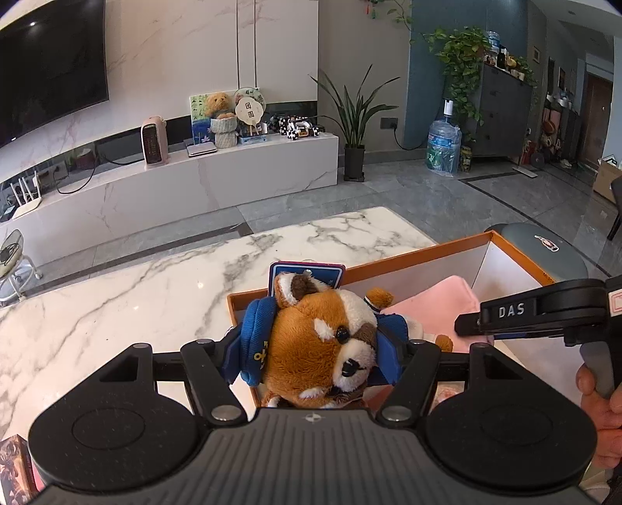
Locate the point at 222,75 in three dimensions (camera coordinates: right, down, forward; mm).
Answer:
(-487, -992, 1281)

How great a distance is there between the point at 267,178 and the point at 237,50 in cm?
76.1

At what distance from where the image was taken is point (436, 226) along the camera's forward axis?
4.441 feet

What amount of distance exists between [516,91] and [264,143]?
8.230 ft

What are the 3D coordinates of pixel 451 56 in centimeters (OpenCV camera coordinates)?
(108.6, -158.5, 165.0)

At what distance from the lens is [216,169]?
132.6 centimetres

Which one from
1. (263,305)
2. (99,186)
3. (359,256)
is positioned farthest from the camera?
(99,186)

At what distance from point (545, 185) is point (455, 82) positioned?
138.9 centimetres

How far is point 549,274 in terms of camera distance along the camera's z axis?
1.358 feet

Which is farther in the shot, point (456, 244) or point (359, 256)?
point (359, 256)

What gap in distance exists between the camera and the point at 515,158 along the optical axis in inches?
99.18

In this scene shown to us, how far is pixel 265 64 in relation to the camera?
1.347m

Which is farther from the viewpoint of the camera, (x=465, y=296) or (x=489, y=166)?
(x=489, y=166)

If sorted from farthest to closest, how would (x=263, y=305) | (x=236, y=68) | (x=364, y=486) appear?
1. (x=236, y=68)
2. (x=263, y=305)
3. (x=364, y=486)

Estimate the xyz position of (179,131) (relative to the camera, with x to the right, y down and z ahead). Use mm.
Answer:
(-741, -717, 1385)

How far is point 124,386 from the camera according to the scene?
0.199 feet

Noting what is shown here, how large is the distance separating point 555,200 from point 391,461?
279.3cm

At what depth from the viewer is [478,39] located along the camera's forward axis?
1499 millimetres

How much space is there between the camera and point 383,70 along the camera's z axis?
167.4cm

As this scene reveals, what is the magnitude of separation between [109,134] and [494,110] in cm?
284.6

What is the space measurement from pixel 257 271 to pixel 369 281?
0.688 ft

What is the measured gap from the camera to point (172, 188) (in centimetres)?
125.9
